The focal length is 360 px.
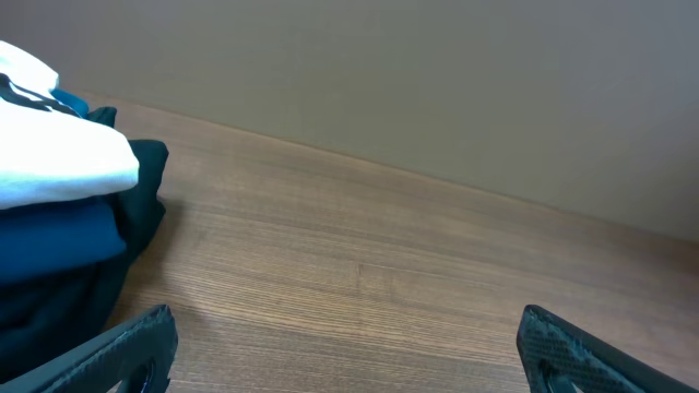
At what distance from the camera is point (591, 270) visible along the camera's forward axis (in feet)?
1.713

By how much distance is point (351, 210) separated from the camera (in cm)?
47.5

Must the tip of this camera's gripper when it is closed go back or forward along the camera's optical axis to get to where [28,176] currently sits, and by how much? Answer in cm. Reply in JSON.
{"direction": "forward", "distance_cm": 8.0}

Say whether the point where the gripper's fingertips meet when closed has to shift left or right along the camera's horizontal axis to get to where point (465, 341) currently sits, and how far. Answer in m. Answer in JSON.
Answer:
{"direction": "right", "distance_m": 0.110}

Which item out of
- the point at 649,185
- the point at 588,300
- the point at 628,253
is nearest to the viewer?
the point at 588,300

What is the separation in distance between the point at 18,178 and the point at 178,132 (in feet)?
1.225

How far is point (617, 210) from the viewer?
2.300 feet

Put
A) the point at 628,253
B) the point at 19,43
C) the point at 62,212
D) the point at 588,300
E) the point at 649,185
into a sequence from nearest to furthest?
1. the point at 62,212
2. the point at 588,300
3. the point at 19,43
4. the point at 628,253
5. the point at 649,185

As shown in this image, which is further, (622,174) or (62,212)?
(622,174)

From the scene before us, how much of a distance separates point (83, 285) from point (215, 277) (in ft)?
0.342

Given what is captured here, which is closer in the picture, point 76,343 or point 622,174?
point 76,343

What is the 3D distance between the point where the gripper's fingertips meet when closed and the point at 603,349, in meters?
0.057

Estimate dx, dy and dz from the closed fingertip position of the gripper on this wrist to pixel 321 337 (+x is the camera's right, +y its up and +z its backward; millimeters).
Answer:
(-23, -82, -197)

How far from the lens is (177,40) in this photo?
520mm

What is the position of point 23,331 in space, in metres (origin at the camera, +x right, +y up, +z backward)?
(-0.163, -0.067, -0.175)

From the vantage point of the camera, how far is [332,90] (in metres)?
0.563

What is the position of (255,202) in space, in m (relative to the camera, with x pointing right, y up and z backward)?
(-0.115, -0.006, -0.429)

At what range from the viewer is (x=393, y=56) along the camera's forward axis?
537 millimetres

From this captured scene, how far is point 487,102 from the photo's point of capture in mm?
578

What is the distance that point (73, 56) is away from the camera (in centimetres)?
52.8

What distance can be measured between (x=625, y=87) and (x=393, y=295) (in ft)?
1.730

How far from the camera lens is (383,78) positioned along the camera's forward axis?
55.5 cm

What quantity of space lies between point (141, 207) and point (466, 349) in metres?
0.312

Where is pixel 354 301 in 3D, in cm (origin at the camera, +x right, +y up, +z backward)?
(0.4, -9.9, -33.7)

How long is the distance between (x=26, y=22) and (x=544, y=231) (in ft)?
2.778

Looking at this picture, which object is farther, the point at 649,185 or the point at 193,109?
the point at 649,185

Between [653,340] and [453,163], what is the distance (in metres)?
0.364
